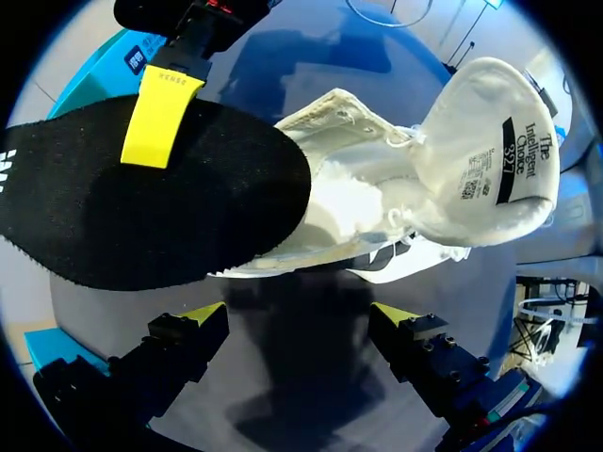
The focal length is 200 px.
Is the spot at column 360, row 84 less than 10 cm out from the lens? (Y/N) N.
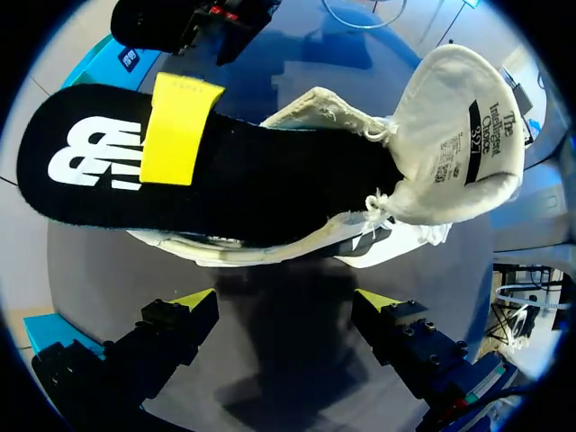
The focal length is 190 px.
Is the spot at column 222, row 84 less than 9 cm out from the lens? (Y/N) N.
